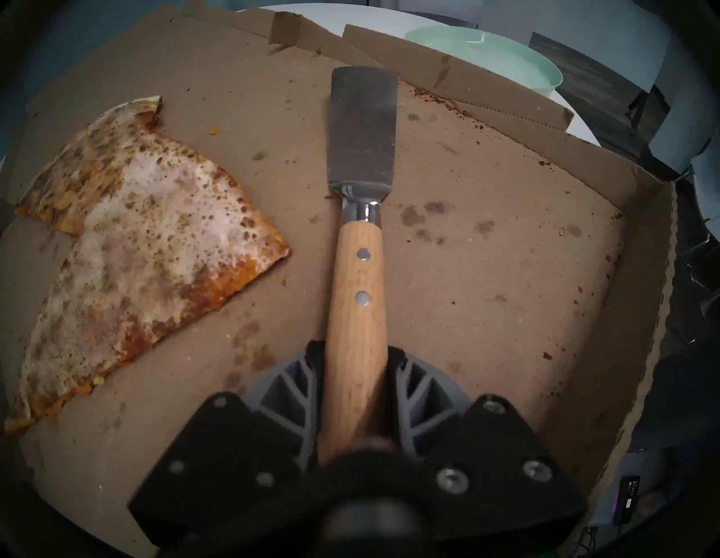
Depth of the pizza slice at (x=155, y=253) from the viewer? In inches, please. 5.2
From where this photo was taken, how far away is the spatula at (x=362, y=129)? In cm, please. 18.2
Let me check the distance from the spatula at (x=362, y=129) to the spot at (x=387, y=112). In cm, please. 2.4
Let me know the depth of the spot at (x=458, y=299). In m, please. 0.137
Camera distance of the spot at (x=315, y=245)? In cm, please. 15.4
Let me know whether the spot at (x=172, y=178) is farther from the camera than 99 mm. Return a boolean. true
